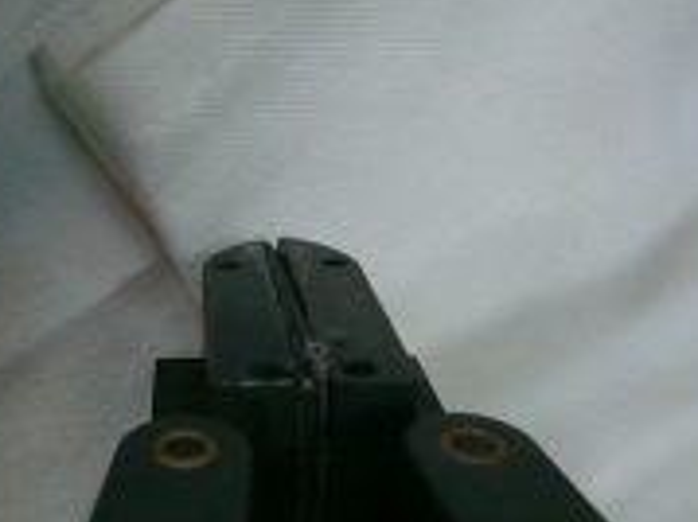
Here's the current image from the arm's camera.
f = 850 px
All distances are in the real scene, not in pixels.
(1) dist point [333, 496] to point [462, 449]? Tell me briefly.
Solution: About 1.4 centimetres apart.
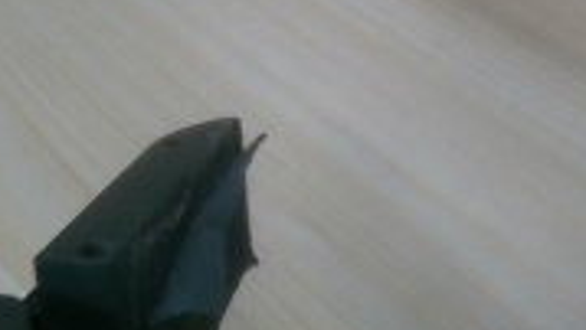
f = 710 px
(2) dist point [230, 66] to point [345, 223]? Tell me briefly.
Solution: About 4.7 centimetres apart.
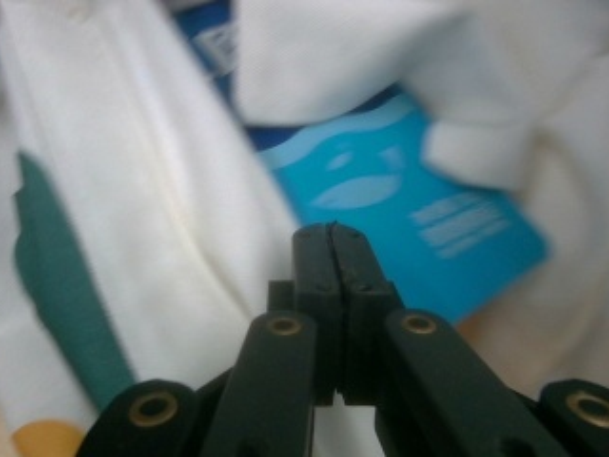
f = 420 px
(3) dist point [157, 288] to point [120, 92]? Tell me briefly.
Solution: About 8.4 centimetres apart.
